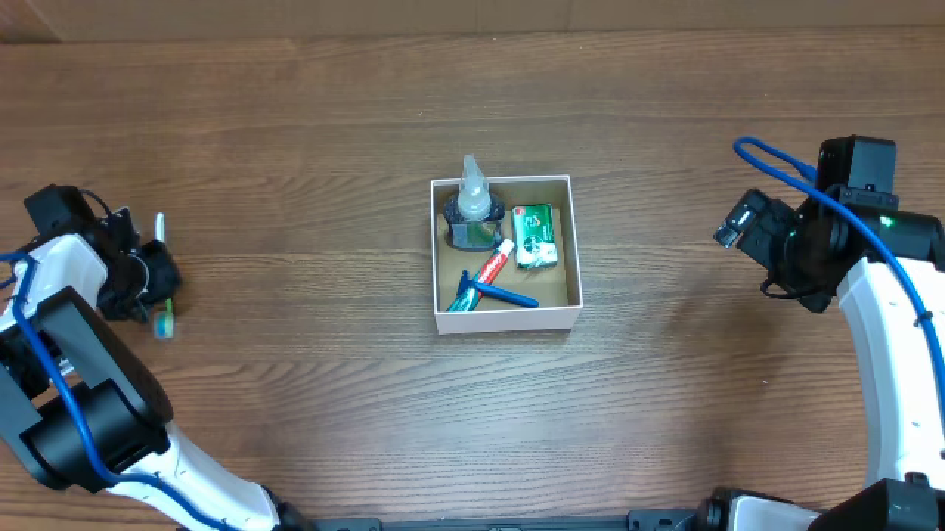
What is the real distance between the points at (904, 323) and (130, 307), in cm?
80.8
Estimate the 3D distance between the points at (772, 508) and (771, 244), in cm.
25.9
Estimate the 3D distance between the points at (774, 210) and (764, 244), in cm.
3.7
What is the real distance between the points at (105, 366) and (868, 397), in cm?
54.7
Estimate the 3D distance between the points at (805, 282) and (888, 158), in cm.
16.6
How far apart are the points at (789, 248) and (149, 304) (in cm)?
73.8
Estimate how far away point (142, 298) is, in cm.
82.5
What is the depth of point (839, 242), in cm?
53.4
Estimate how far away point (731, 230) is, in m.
0.729
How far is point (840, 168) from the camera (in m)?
0.601
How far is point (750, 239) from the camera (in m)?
0.702
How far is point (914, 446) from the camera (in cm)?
42.1
